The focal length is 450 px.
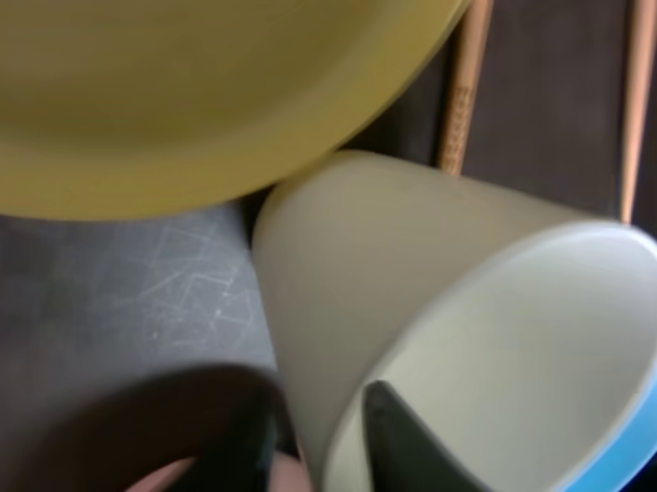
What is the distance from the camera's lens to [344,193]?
0.10 metres

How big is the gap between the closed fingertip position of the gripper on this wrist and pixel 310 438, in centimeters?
2.3

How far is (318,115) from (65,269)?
8.2 cm

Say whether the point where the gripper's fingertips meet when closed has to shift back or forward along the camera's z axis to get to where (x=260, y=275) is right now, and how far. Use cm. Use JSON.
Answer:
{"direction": "forward", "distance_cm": 2.6}

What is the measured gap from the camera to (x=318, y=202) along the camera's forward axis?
0.10 meters

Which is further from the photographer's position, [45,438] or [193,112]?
[45,438]

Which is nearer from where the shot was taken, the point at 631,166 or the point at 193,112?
the point at 193,112

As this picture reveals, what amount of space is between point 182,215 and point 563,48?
5.42 inches

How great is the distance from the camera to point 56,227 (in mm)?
116

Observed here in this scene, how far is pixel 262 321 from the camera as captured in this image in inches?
6.07

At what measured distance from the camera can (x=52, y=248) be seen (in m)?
0.12

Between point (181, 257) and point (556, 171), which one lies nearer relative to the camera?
point (181, 257)

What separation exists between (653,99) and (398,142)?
11.3 centimetres

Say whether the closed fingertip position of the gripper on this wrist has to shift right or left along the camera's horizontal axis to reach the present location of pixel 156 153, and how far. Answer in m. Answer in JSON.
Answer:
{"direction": "left", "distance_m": 0.039}

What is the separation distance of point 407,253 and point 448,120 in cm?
9.3

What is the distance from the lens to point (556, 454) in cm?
9.9

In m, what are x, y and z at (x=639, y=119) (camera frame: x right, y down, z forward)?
(0.124, -0.050, 0.180)

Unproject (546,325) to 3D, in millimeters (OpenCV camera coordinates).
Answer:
(50, 18, 103)

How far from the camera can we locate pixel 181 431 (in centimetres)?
16.1

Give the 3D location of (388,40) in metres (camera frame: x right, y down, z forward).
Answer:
(0.016, -0.054, 0.117)

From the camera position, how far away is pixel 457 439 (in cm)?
10.8

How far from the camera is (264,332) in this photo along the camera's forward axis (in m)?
0.16

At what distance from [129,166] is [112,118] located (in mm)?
13

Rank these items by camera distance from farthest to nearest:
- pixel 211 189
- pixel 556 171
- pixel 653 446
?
pixel 653 446 → pixel 556 171 → pixel 211 189

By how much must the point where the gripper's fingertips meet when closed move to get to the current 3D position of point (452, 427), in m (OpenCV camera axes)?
(0.034, 0.010, 0.013)

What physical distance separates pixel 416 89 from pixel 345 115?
0.04 metres

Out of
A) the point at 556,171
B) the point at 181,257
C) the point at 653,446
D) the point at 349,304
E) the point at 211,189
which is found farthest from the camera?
the point at 653,446
